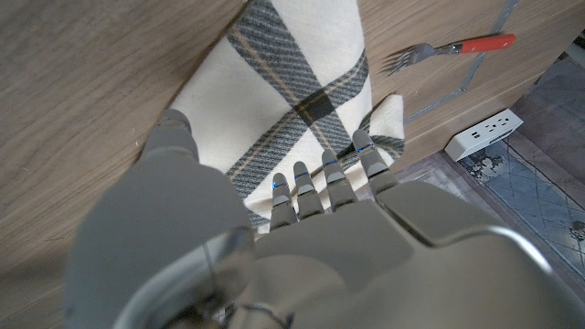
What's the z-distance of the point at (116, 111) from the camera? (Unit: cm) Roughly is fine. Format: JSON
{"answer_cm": 17}
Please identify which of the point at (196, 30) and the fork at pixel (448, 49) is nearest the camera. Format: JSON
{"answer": "point at (196, 30)"}
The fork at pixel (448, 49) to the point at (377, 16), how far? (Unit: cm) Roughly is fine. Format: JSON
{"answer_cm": 13}
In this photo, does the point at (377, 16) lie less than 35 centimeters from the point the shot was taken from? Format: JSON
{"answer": true}
